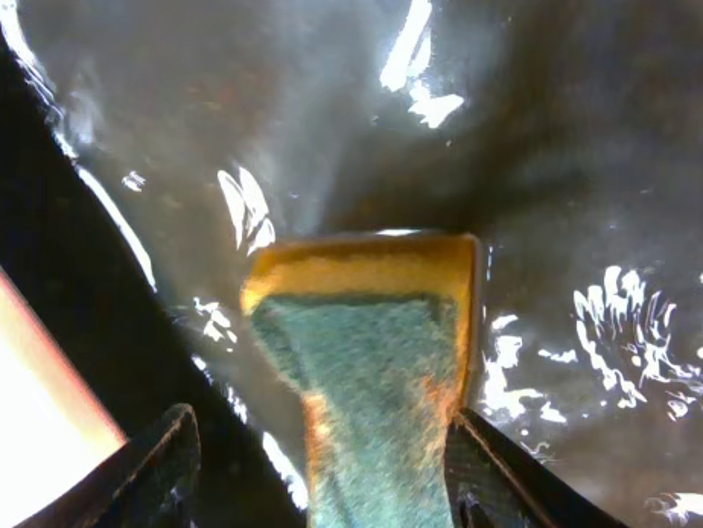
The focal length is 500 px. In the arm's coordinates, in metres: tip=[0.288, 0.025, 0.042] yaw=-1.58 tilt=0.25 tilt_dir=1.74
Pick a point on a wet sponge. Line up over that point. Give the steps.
Wet sponge: pixel (356, 305)
Spot straight below the gripper: (362, 306)
Error right in the picture ≈ 0.003 m
Error up in the picture ≈ 0.018 m
Picture right, in the arm's axes = (cos(yaw), sin(yaw)) = (cos(-1.58), sin(-1.58)) = (-0.009, -1.000)
Picture up, in the arm's axes = (-sin(yaw), cos(yaw)) = (1.000, -0.009)
Move = error right · picture right + error up · picture up = 0.003 · (-0.009, -1.000) + 0.018 · (1.000, -0.009) = (0.018, -0.003) m
New position = tip + move = (0.288, 0.025) + (0.018, -0.003) = (0.306, 0.022) m
Distance to move = √(0.018² + (-0.003)²) = 0.018 m
Lined up before moving (within 0.02 m)? 0.018 < 0.02, so yes
